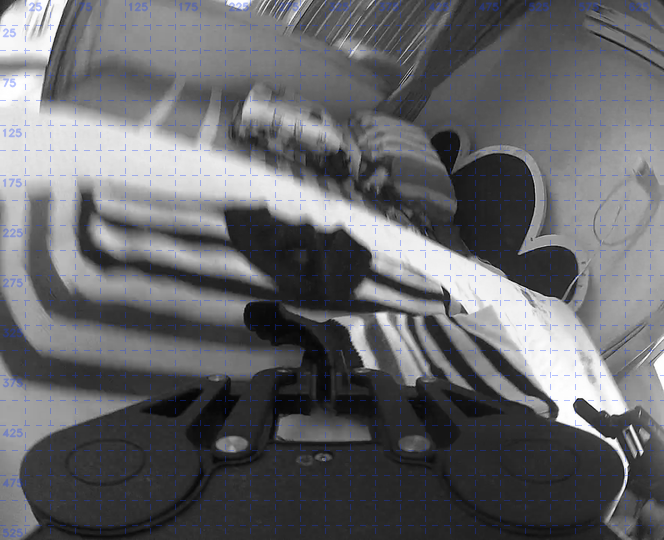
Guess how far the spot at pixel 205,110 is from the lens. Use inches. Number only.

42.1

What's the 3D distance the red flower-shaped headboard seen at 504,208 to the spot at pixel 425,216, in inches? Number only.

18.3

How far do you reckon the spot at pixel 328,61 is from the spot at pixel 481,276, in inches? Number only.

58.7

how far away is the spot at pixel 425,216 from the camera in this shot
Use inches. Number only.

52.7

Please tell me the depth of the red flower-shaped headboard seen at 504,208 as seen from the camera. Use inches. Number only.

52.8

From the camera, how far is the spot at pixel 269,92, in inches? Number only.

48.5

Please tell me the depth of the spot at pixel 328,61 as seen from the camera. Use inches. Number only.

54.1

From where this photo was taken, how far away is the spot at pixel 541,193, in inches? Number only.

46.0

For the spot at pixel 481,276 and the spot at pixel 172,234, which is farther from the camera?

spot at pixel 481,276

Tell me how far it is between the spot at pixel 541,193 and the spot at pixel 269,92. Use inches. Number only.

54.4

